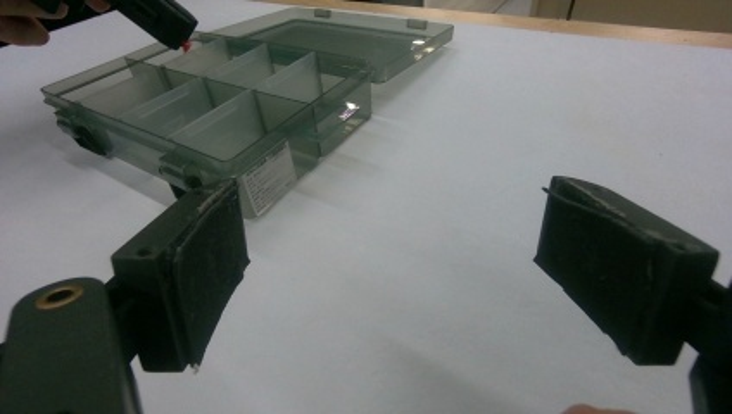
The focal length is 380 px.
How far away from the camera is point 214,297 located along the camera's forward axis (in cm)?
8.3

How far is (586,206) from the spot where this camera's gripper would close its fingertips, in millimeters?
50

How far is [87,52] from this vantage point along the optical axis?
442mm

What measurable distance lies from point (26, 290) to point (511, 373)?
0.745ft

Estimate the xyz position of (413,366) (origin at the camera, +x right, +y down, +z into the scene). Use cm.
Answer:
(1.8, 6.1, 14.2)

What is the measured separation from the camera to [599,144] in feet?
0.758

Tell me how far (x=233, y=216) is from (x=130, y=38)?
0.505 meters

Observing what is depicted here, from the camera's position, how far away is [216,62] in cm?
31.2

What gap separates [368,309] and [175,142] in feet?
0.423

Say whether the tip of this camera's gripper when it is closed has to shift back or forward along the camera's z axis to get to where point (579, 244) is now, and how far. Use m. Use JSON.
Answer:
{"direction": "back", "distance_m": 0.027}

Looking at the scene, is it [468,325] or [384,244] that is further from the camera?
[384,244]

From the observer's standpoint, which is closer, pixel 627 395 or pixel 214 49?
pixel 627 395

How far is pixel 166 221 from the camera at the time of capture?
0.076 metres

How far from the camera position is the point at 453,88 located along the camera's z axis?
0.299 m

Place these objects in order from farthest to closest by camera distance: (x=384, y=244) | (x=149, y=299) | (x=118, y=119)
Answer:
1. (x=118, y=119)
2. (x=384, y=244)
3. (x=149, y=299)

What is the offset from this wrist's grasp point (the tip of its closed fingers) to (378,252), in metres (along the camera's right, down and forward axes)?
(-0.002, 0.016, 0.072)

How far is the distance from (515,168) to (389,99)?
0.119 metres

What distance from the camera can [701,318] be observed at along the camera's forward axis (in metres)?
0.066

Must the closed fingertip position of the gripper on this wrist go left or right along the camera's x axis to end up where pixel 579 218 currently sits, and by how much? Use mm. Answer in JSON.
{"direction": "right", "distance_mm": 39}

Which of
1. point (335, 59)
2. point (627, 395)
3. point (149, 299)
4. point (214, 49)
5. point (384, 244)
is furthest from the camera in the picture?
point (214, 49)

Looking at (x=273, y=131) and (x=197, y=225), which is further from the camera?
(x=273, y=131)

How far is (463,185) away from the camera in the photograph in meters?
0.215

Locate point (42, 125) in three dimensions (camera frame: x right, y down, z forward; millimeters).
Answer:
(-273, -69, 315)

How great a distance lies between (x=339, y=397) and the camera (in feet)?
0.446

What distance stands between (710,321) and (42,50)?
0.640 meters

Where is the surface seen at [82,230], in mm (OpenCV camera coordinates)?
(-162, 14, 214)

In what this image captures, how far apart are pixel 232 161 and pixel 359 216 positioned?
0.232 feet
